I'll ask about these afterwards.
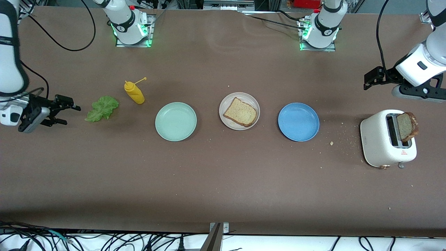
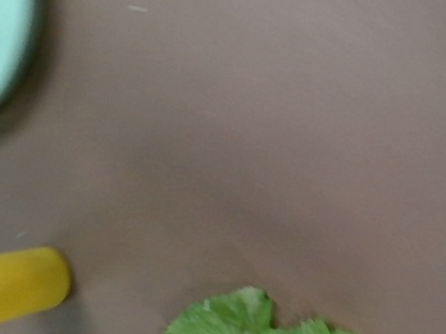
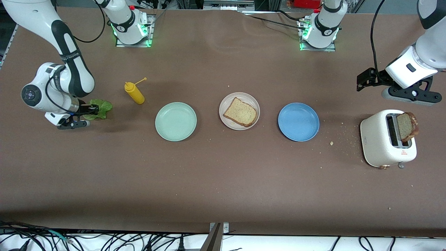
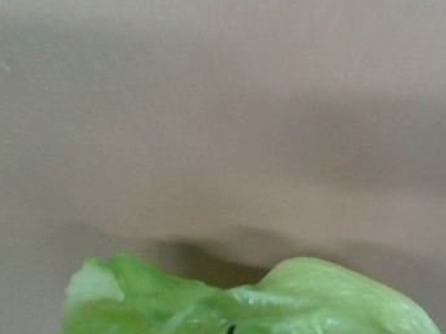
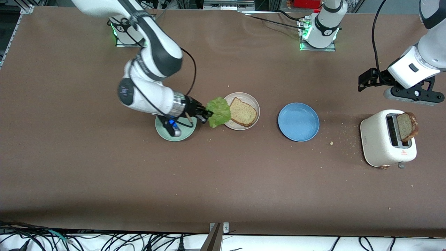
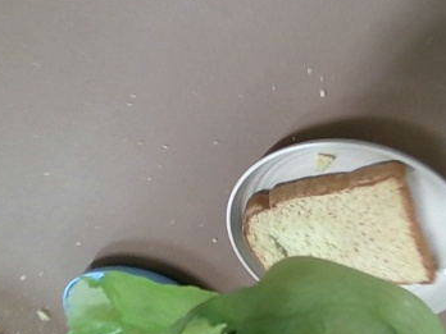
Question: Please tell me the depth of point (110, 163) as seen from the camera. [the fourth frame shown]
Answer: Roughly 173 mm.

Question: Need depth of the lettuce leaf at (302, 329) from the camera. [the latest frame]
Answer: About 141 mm from the camera.

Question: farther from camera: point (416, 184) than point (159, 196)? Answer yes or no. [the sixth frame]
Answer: no

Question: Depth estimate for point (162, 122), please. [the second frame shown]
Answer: I'd estimate 361 mm.

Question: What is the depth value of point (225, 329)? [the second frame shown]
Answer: Around 312 mm.

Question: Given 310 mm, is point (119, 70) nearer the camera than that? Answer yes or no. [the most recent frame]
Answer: no

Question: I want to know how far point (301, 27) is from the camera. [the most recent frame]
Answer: About 311 mm.

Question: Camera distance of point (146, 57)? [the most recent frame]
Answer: Estimated at 370 mm.

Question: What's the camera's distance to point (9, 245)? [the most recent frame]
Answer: Its depth is about 602 mm.

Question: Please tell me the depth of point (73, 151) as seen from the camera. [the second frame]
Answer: Roughly 399 mm from the viewpoint.

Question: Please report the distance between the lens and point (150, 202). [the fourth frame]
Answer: Looks like 175 mm.

